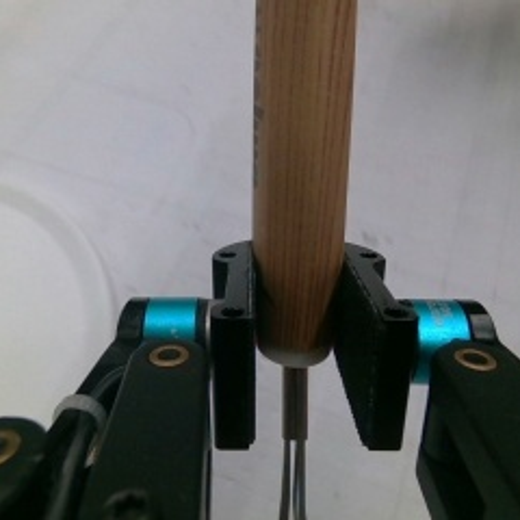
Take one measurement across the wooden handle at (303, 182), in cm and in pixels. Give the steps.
Actual size: about 1.7 cm
Endpoints: (253, 180), (344, 185)
Size in pixels = sqrt((344 - 253)^2 + (185 - 180)^2) = 91 px
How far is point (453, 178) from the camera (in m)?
0.263
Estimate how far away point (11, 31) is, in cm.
33.3
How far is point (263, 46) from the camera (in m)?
0.082
